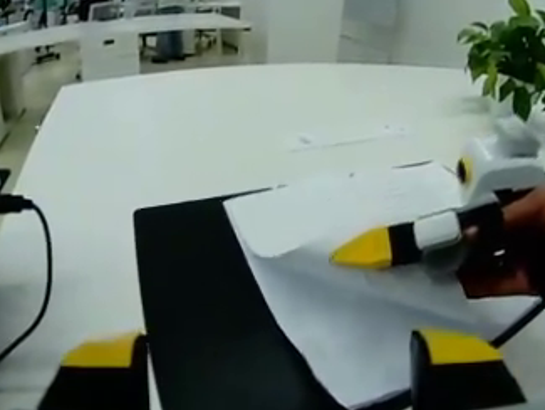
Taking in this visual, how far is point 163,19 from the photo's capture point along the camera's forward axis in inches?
100.19

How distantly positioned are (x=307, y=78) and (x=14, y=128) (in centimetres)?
271.9

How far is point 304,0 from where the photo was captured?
2.633 metres

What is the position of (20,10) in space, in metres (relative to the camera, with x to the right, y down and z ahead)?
(-3.859, -2.816, 3.737)

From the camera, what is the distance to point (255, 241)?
0.385 m

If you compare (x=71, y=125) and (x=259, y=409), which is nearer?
(x=259, y=409)

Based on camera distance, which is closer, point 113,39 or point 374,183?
point 374,183

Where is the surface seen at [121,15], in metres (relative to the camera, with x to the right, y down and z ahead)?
(-1.547, -1.872, 2.973)

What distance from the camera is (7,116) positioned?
8.250 feet

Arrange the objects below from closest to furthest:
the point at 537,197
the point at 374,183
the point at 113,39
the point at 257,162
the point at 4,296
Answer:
the point at 537,197, the point at 4,296, the point at 374,183, the point at 257,162, the point at 113,39

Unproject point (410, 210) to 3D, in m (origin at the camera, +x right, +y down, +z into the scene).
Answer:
(0.178, 0.010, 0.435)

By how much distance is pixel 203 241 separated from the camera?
383 mm

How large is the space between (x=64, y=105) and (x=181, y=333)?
72.3cm

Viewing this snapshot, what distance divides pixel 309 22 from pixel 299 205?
9.281 feet

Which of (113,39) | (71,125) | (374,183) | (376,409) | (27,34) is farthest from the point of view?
(27,34)

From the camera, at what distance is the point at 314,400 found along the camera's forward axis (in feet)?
0.776

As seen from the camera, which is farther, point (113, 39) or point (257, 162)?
point (113, 39)

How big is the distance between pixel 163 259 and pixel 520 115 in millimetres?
910

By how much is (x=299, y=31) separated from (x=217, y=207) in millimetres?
2799

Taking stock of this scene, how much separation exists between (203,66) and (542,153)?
159.62 inches

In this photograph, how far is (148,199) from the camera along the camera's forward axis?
441mm

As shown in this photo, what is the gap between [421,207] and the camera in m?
0.441

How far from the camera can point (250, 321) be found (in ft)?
0.975
